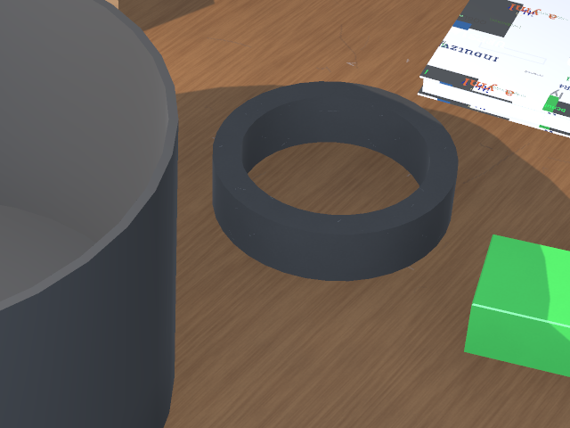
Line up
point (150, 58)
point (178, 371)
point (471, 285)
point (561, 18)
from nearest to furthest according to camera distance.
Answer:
point (150, 58) < point (178, 371) < point (471, 285) < point (561, 18)

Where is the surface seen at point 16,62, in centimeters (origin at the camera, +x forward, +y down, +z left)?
(53.7, -5.5, 9.9)

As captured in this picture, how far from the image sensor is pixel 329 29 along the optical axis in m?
0.695

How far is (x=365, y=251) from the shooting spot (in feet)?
1.818

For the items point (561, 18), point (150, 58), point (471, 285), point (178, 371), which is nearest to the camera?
point (150, 58)

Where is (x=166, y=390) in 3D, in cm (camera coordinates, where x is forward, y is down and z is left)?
(49.7, 6.0, 4.0)

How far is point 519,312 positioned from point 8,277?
191 millimetres

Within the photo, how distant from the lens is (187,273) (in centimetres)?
56.3

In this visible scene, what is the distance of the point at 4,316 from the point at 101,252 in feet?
0.111

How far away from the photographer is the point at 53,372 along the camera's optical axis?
411mm

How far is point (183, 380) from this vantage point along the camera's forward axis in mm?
521

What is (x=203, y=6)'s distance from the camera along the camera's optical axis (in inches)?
27.81

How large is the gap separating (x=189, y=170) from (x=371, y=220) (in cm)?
9.5

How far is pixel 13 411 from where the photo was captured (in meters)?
0.409

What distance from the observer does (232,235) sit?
0.575 meters

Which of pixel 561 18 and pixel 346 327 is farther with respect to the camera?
pixel 561 18

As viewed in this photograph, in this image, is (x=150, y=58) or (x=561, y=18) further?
(x=561, y=18)

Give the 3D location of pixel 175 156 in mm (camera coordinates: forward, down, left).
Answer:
(448, -18, 33)

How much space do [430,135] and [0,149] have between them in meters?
0.172

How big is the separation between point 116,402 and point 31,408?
0.040m

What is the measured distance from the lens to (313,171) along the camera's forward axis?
0.613 m

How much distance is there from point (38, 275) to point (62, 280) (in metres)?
0.164
